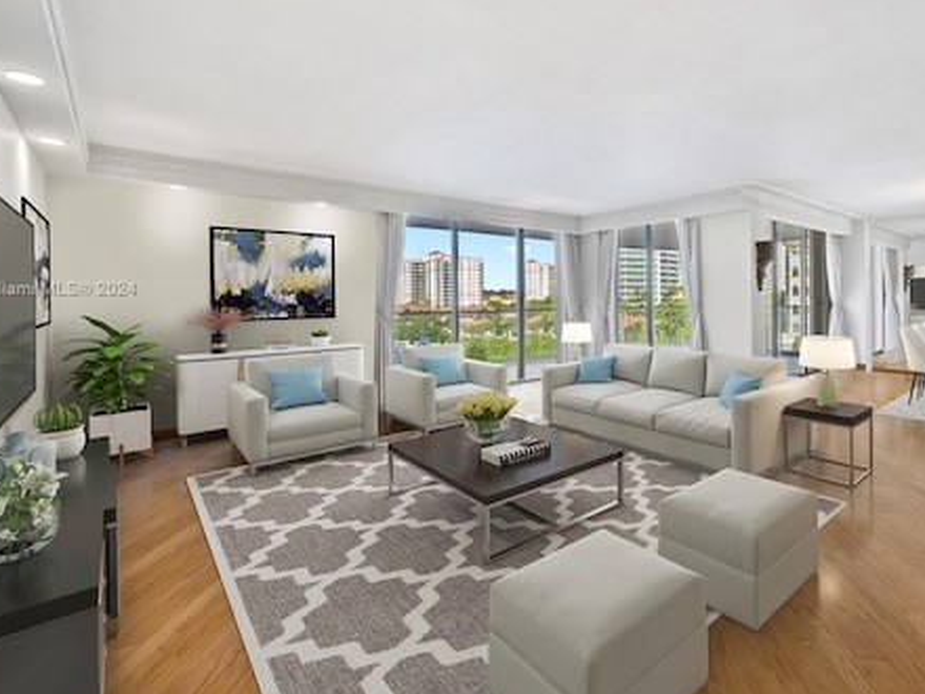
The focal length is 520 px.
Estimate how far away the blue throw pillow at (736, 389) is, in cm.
399.2
